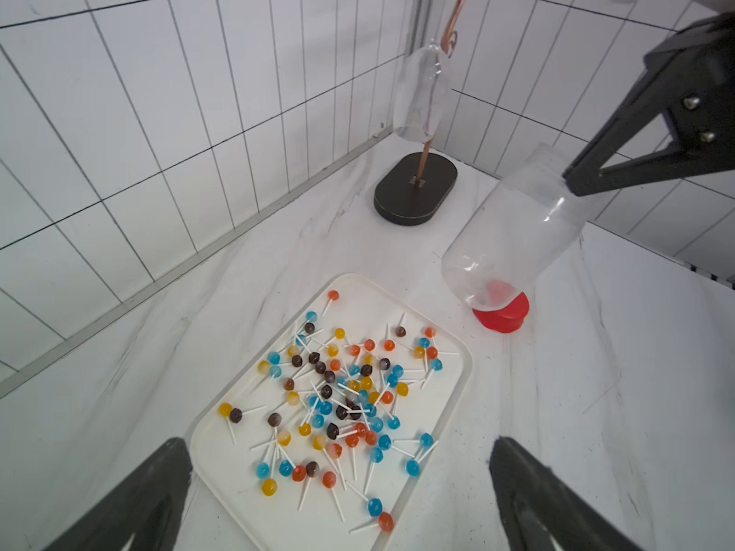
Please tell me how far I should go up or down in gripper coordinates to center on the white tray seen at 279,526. 246 millimeters down
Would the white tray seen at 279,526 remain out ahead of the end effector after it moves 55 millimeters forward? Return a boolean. true
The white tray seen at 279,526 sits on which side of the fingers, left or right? left
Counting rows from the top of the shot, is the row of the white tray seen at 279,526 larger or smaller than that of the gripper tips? larger
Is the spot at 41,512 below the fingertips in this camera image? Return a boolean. true
